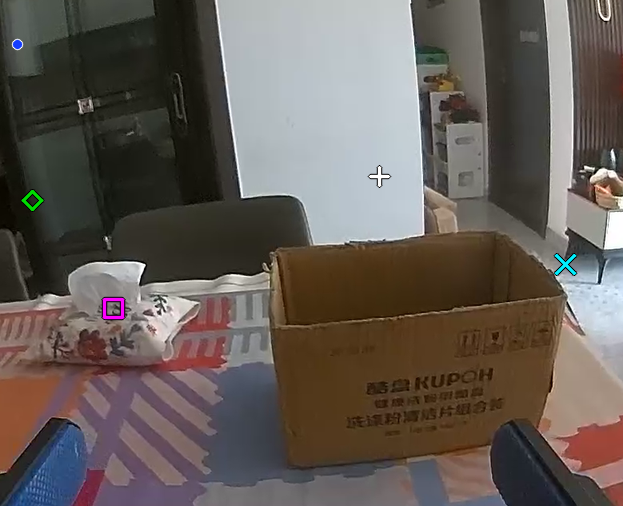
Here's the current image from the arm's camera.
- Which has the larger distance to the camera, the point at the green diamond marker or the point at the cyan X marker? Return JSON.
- {"answer": "point at the cyan X marker"}
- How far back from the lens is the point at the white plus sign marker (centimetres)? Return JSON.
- {"answer_cm": 157}
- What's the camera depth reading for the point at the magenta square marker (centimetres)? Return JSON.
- {"answer_cm": 60}
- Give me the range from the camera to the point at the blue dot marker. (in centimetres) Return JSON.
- {"answer_cm": 140}
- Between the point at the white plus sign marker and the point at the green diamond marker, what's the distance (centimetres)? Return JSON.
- {"answer_cm": 125}
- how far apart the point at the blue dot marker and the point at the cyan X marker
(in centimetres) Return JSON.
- {"answer_cm": 274}
